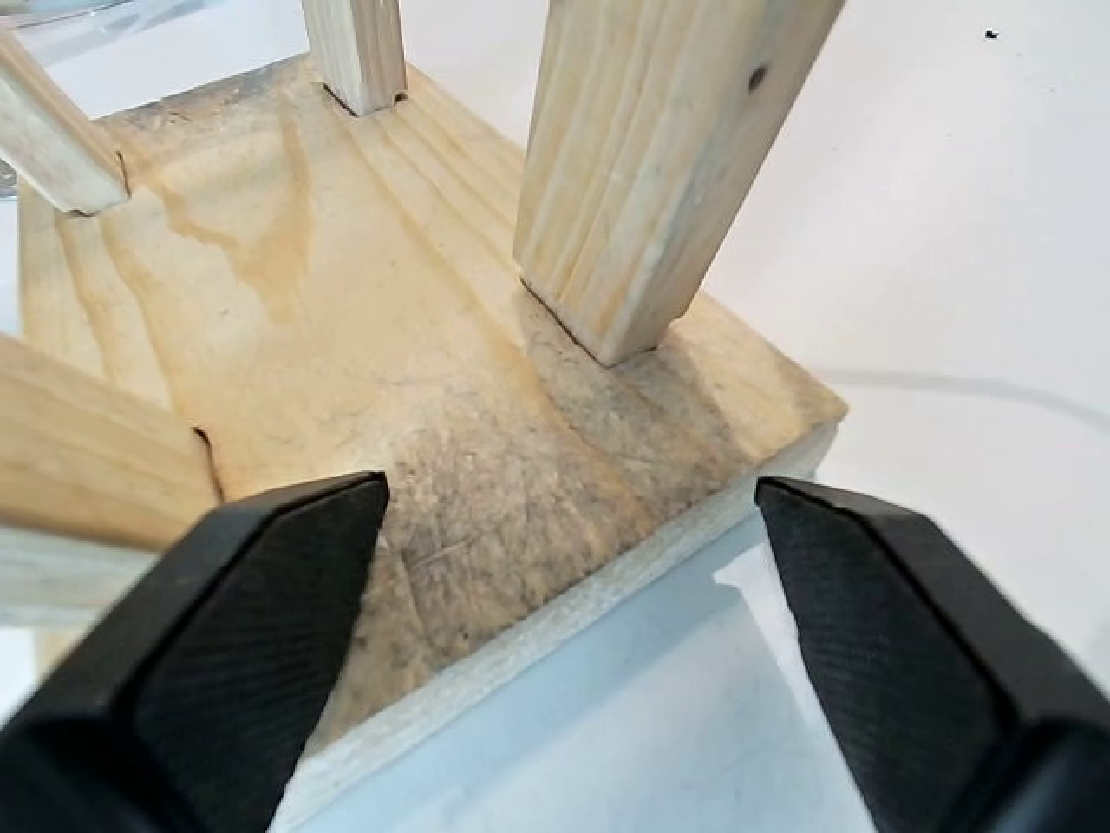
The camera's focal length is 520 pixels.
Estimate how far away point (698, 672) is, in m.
0.111
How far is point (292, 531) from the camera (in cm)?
7.0
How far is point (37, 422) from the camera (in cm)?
7.5
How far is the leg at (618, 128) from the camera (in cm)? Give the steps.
True size ≈ 4.3 cm
Edge pixels: (537, 87), (746, 194)
Size in the image = sqrt((746 - 537)^2 + (194 - 87)^2) = 235 px
Distance = focal length * true size / size in the image = 520 * 4.3 / 235 = 9.5 cm
